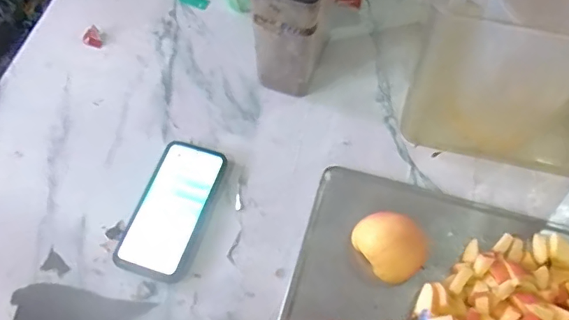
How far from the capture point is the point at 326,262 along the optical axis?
0.578 metres

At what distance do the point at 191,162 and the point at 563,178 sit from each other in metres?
0.461

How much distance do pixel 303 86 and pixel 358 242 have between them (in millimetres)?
235

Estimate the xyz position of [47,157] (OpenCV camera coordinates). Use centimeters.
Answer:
(-30.5, -0.3, 65.1)

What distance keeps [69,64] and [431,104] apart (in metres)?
0.507

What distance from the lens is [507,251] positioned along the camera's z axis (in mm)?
570

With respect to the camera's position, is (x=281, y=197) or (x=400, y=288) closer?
(x=400, y=288)

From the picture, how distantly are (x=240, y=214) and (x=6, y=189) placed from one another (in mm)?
293

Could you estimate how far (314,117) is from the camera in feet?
2.239

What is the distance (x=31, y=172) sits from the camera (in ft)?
2.093

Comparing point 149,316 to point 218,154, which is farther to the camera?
point 218,154

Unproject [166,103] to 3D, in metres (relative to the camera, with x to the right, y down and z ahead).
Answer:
(-0.162, -0.077, 0.693)

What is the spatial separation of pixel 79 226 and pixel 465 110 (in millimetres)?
493

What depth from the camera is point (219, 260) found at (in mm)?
581

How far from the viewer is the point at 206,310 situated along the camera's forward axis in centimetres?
55.5

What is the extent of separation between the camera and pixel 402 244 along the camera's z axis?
0.562 m

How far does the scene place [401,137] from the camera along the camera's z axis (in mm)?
664

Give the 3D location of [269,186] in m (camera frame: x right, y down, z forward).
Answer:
(-0.019, 0.034, 0.631)

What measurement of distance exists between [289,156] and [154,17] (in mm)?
307

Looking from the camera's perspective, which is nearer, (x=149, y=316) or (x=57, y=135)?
(x=149, y=316)

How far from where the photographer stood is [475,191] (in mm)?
624
